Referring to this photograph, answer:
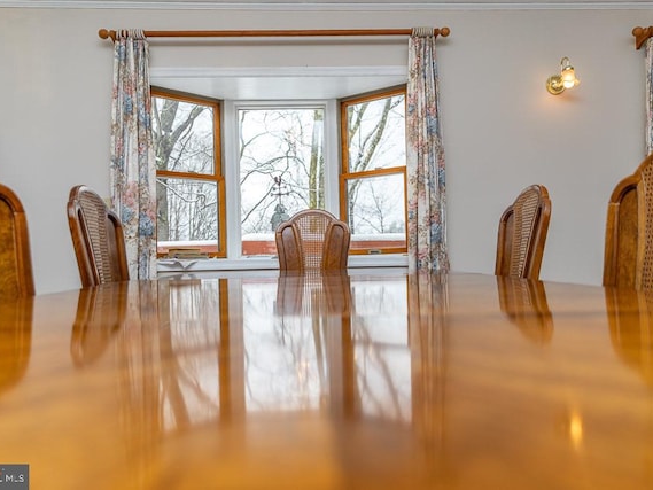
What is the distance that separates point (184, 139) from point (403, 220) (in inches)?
72.4

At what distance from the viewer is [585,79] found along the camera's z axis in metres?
3.70

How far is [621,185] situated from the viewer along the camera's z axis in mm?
1191

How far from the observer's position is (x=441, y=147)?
3476 mm

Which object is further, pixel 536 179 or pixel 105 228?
pixel 536 179

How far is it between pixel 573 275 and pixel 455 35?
1997 mm

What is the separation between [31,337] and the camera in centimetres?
34

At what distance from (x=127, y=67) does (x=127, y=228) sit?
3.73 ft

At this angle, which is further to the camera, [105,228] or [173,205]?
[173,205]

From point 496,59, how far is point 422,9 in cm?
66

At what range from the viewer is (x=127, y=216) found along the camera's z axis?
3216mm

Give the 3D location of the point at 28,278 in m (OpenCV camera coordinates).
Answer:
(-0.65, 0.07, 1.05)

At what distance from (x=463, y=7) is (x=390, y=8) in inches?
21.3

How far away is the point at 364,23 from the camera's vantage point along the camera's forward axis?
3.62 m

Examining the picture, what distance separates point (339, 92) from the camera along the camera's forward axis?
3.86 metres

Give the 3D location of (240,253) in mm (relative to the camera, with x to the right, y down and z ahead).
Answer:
(-691, 65, 3891)

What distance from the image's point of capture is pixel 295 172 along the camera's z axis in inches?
158

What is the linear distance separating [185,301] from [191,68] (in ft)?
10.6

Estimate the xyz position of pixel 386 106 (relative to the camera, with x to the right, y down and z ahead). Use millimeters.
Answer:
(472, -1100, 3868)

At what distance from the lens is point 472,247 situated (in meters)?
3.58

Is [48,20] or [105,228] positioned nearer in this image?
[105,228]
